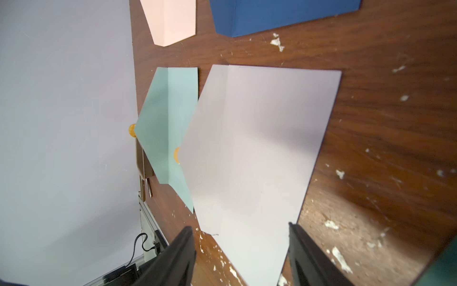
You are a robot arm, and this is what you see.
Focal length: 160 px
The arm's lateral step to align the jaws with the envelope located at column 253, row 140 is 1.8 centimeters to the right.
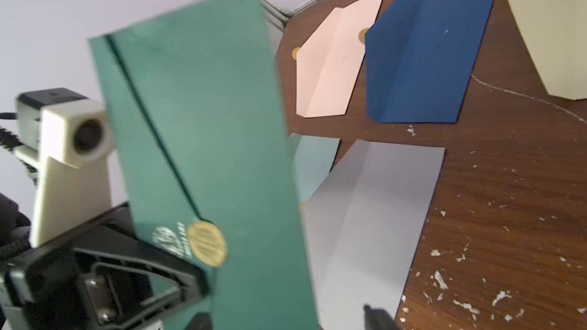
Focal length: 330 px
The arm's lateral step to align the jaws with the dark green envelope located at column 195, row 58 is 3.5 centimeters to the left.
